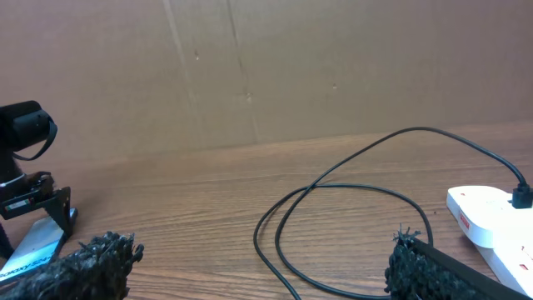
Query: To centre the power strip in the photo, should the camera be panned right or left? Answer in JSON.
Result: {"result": "right"}
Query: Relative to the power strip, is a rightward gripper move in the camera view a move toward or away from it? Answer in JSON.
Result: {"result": "toward"}
